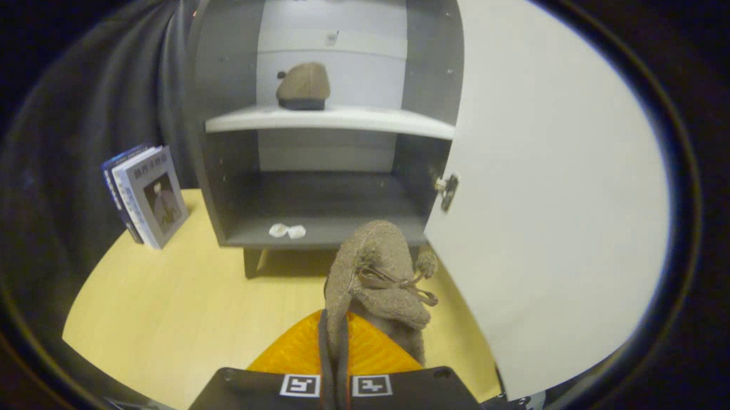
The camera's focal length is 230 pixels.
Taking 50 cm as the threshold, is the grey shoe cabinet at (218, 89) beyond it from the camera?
no
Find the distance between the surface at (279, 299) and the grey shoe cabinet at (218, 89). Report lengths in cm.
40.8 cm
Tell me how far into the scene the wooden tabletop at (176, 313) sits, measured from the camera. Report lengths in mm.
267 mm
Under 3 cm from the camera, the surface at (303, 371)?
no
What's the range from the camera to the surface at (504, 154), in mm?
217 mm
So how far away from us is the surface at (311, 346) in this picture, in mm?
89 mm
